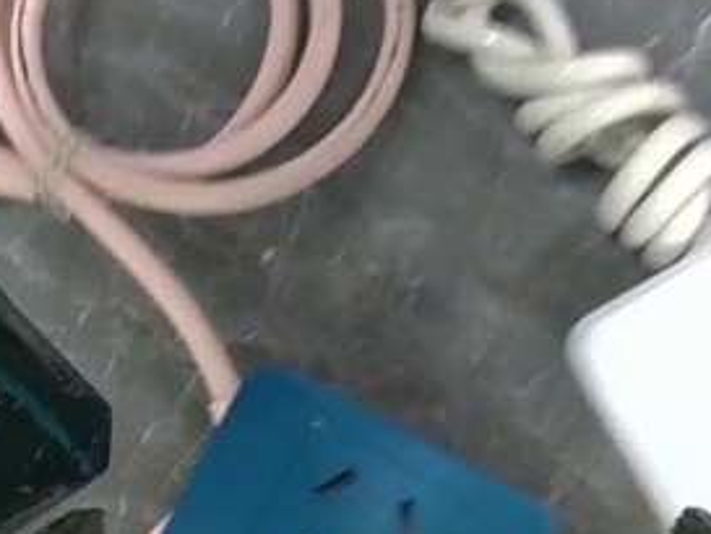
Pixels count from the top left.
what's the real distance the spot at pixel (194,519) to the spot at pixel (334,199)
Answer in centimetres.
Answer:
They're about 11.3 centimetres apart.
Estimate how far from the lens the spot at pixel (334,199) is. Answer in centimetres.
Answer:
Estimated at 28.2 centimetres.
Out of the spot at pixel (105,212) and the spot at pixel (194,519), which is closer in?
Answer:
The spot at pixel (194,519) is the nearer one.
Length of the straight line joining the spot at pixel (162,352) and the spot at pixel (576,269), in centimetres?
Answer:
I get 10.4 centimetres.
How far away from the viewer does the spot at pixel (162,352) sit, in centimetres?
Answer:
About 28.4 centimetres from the camera.
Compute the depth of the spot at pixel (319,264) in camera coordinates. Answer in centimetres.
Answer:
28.1 centimetres.
